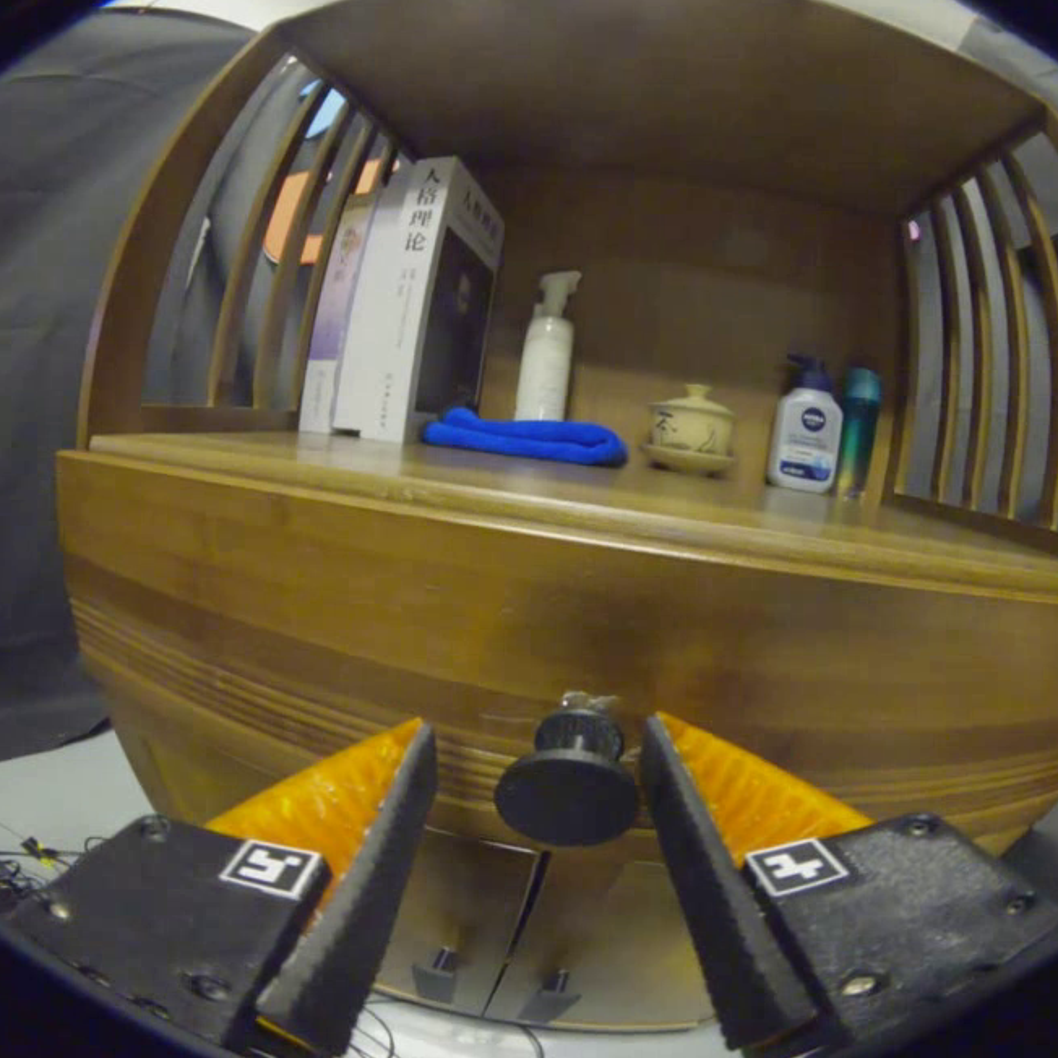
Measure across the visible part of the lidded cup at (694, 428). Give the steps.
True span: about 7.1 cm
Opposite edges: (651, 422), (735, 434)
Span in pixels = sqrt((735 - 651)^2 + (434 - 422)^2) = 85 px
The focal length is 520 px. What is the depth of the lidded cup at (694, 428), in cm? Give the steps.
Distance = focal length * true span / span in pixels = 520 * 7.1 / 85 = 43.4 cm
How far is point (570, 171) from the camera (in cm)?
45.6
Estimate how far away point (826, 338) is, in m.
0.434
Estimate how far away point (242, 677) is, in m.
0.168
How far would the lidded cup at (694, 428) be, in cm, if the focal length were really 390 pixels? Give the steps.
Distance = focal length * true span / span in pixels = 390 * 7.1 / 85 = 32.6 cm
